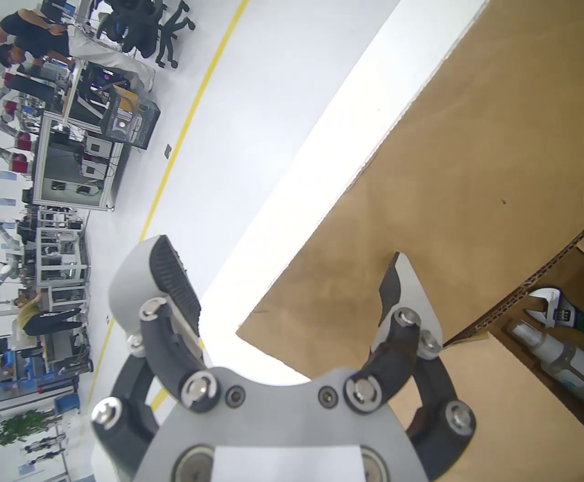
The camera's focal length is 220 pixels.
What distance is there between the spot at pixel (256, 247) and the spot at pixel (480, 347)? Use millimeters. 392 millimeters.
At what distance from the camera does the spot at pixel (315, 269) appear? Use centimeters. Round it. 13 centimeters.
